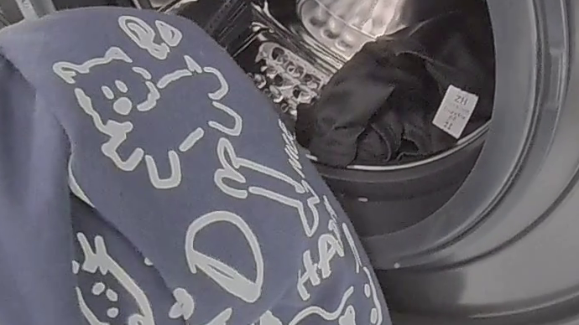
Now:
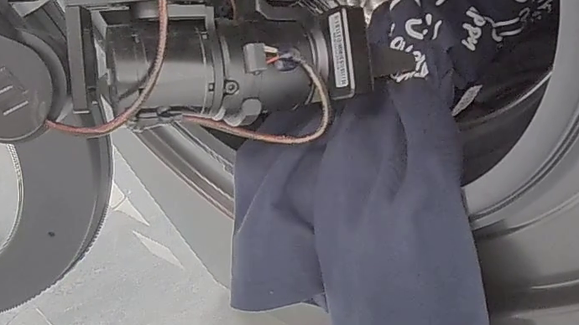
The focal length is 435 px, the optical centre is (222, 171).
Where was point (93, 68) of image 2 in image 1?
moved
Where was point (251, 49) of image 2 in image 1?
moved
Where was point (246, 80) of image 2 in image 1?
moved
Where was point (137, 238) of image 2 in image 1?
hidden
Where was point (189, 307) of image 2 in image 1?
out of view
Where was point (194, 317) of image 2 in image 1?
out of view
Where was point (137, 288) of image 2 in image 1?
hidden
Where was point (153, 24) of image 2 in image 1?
moved
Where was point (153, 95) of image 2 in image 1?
moved
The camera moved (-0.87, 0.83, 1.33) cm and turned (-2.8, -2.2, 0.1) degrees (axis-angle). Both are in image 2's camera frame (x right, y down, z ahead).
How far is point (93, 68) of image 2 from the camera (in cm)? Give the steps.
Match in image 1: it moved, so can't triangulate
Estimated depth ~ 20.3 cm
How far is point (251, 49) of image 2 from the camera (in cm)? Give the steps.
Match in image 1: it moved, so can't triangulate
Estimated depth ~ 22.0 cm
